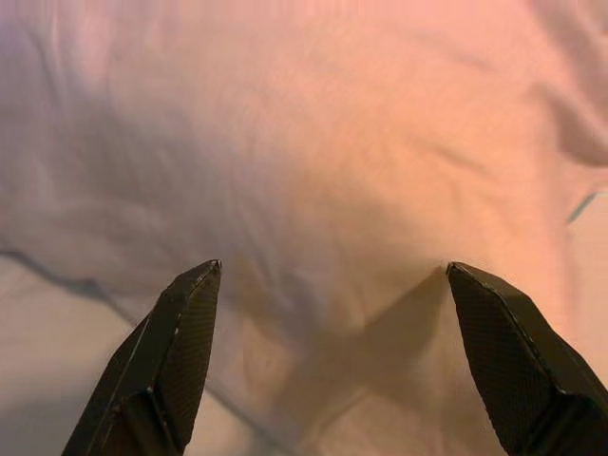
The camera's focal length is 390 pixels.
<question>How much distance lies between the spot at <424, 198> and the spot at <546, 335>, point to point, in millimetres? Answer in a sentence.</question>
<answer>That's roughly 56 mm.</answer>
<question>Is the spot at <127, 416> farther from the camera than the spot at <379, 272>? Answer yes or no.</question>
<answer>no</answer>
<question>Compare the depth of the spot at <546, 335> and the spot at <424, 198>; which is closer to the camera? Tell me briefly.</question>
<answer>The spot at <546, 335>, it seems.</answer>
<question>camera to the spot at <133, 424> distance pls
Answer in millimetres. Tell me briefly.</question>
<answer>Approximately 65 mm.</answer>
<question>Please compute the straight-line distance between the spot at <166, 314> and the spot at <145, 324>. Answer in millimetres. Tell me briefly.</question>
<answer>About 4 mm.</answer>
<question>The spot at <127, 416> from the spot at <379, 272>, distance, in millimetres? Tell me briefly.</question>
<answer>~81 mm</answer>
